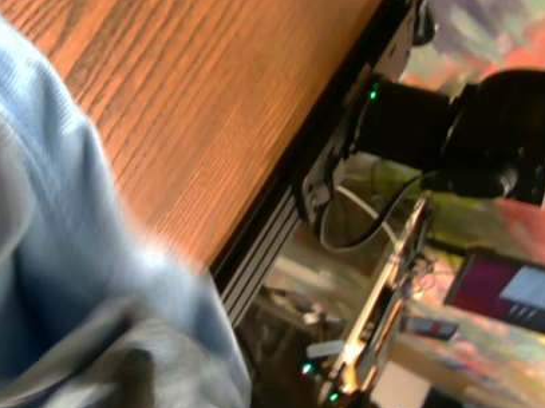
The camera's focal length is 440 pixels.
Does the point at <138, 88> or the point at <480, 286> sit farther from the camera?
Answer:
the point at <480, 286>
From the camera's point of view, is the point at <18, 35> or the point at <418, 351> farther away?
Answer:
the point at <418, 351>
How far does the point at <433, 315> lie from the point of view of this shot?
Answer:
2.10m
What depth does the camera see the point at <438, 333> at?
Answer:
2.25m
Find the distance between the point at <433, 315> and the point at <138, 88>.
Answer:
2.14m
